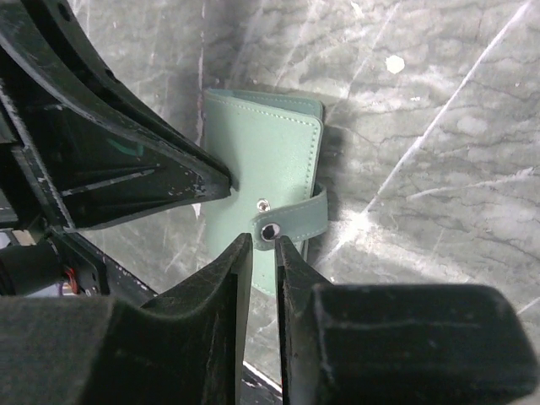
Give me the range from the camera to pixel [420, 126]. Give it in inches. -> 5.5 inches.
Depth of pixel [517, 259] from the viewer in inches? -> 5.2 inches.
am i right that pixel [218, 165] is further from camera than pixel [444, 242]
Answer yes or no. -> Yes.
What's the straight distance from pixel [57, 259] over to pixel [517, 259] in inches? -> 17.4 inches.
How far away from the viewer does pixel [266, 23] sit in inches? -> 6.6 inches.
